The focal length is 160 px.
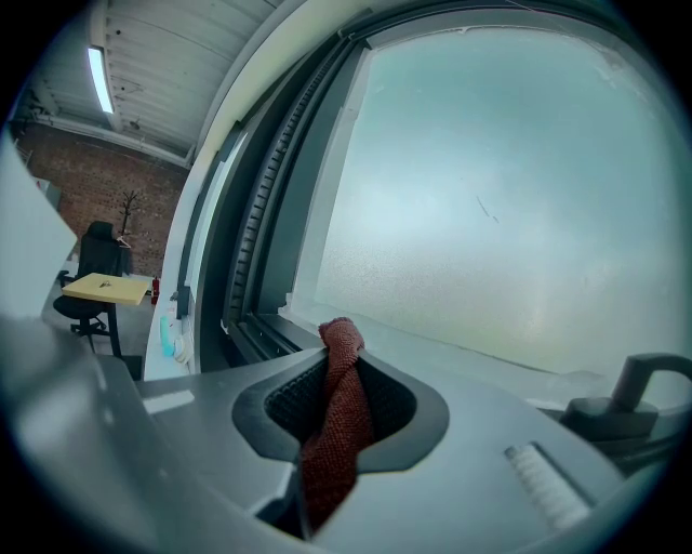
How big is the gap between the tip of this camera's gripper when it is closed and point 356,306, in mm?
73

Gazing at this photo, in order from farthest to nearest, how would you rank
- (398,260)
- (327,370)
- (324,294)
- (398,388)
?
(324,294), (398,260), (327,370), (398,388)

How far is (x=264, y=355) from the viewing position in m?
0.14

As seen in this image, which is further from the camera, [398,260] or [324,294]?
[324,294]

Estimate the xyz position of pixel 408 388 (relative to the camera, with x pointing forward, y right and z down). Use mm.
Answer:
(61, 28, 52)

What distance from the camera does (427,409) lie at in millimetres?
48

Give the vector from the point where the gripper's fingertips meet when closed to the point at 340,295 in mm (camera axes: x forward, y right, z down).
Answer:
(84, 0, -24)

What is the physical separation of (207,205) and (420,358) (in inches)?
81.55

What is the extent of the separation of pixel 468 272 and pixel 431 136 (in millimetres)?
162

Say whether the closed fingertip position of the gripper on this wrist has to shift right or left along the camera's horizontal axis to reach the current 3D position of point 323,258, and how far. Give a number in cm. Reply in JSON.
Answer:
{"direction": "left", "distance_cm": 2.2}

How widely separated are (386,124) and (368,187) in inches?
4.43

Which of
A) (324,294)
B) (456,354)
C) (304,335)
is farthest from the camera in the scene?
(324,294)

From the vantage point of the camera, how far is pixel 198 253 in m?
1.15

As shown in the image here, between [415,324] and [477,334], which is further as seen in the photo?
[415,324]

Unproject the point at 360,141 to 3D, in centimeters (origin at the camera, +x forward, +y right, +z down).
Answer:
(21.0, 2.3, -19.8)

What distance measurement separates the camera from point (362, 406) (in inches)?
3.05

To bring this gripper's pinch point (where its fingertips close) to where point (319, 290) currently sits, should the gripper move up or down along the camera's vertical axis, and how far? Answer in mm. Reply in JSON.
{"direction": "up", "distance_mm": 28}

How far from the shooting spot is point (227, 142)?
1.31 m

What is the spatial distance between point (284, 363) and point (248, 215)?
187 mm

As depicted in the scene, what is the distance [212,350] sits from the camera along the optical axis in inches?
7.55

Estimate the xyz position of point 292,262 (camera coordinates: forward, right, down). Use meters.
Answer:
(0.235, -0.079, -0.014)

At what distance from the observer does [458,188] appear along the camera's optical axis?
0.419 feet

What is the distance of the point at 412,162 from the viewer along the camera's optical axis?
159mm

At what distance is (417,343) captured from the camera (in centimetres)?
13.3

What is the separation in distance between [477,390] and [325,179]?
1.028ft

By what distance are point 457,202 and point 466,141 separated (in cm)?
8.0

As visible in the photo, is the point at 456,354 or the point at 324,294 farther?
the point at 324,294
